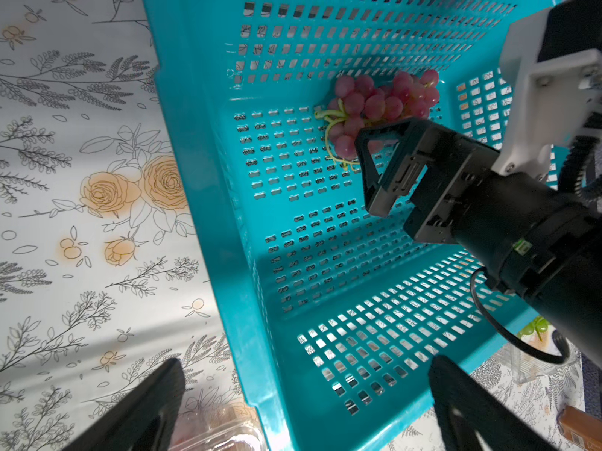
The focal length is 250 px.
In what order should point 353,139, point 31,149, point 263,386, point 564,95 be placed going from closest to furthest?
point 263,386 → point 564,95 → point 31,149 → point 353,139

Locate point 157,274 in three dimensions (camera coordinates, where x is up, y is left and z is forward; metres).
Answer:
(-0.035, 0.107, 0.191)

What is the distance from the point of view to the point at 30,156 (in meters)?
0.161

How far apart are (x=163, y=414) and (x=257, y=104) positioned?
0.204 meters

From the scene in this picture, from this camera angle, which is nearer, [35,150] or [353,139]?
[35,150]

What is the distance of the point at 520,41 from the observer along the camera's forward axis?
0.497ft

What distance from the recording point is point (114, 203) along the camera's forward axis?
0.589 ft

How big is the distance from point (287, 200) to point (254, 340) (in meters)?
0.135

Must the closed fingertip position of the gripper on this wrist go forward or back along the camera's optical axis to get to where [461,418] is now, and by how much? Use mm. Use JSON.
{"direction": "back", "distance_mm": 18}

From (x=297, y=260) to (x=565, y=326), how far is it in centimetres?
17.5

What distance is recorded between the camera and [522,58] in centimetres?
14.8

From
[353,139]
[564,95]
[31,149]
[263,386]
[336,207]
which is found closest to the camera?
[263,386]

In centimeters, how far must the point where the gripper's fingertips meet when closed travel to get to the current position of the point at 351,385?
9.5

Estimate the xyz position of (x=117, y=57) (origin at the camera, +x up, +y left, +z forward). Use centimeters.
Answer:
(11.0, 12.8, 17.8)

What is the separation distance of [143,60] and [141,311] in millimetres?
171

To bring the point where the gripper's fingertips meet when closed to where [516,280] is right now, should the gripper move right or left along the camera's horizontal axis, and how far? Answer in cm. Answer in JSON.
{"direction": "right", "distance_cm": 11.7}

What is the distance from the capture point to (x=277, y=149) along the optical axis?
22.5 cm

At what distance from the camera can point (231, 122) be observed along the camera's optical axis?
0.684ft

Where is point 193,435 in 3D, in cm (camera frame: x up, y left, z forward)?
(-15.6, 8.5, 20.3)

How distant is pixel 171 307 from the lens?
7.69 inches

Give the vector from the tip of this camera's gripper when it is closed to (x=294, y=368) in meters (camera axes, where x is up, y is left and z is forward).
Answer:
(-0.049, 0.006, 0.093)

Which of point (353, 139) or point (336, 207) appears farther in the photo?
point (336, 207)

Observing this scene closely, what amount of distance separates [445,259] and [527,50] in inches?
7.55

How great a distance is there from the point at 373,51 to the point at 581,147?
0.508 ft

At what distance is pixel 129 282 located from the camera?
0.184m

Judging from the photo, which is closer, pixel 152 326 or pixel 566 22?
pixel 566 22

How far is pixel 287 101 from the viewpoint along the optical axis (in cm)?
22.6
